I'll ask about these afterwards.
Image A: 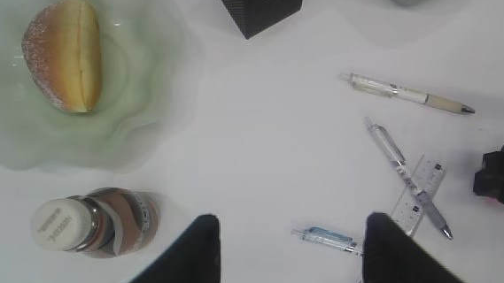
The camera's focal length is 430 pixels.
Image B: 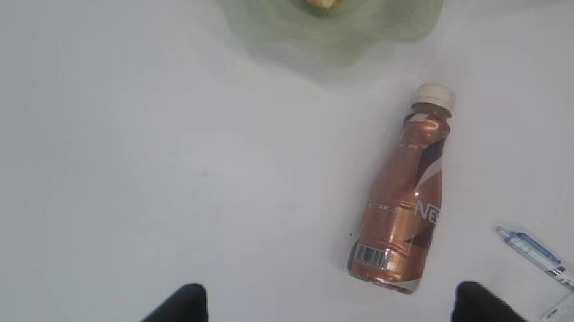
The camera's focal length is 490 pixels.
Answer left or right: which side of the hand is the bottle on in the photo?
right

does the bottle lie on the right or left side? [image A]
left

